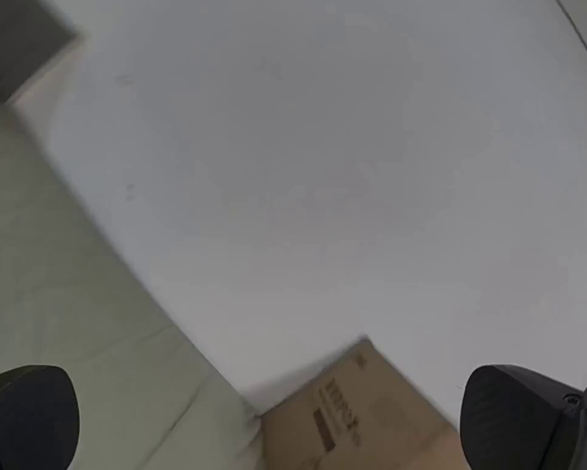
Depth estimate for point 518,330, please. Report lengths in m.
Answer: The distance from the camera to point 518,330 is 1.350 metres.
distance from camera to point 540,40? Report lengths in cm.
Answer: From the lens, point 540,40 is about 131.2 centimetres away.
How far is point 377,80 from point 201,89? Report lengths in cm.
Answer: The direct distance between point 377,80 and point 201,89 works out to 64.4 centimetres.
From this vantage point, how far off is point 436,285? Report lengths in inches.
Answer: The camera is separated from point 436,285 by 49.8 inches.
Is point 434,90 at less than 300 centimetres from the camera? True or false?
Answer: True.
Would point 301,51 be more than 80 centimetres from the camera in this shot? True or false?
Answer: True.
